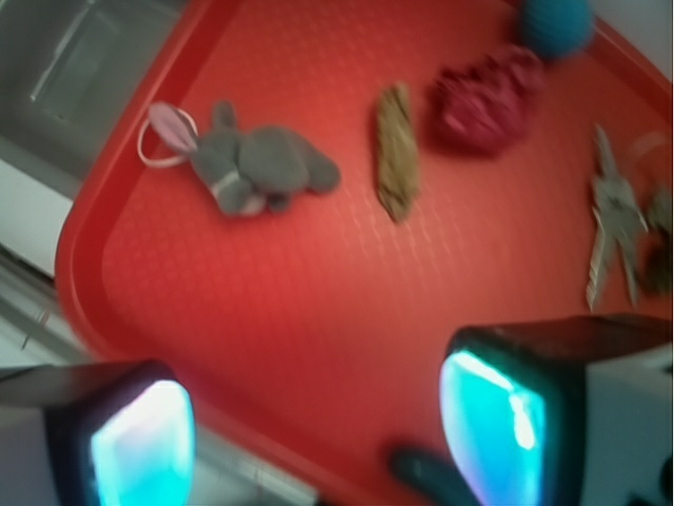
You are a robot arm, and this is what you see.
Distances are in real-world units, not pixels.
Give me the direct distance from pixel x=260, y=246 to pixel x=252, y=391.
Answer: Straight line: 76 mm.
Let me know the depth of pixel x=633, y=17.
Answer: About 181 mm.
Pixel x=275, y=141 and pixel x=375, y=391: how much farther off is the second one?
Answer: It's 27 mm farther away.
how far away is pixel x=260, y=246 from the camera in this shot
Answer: It's roughly 181 mm from the lens.
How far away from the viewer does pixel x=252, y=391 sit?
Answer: Pixel x=252, y=391 sits about 179 mm away.
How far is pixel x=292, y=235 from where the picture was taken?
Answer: 181 mm.
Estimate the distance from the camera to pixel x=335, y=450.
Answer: 177 mm or so.
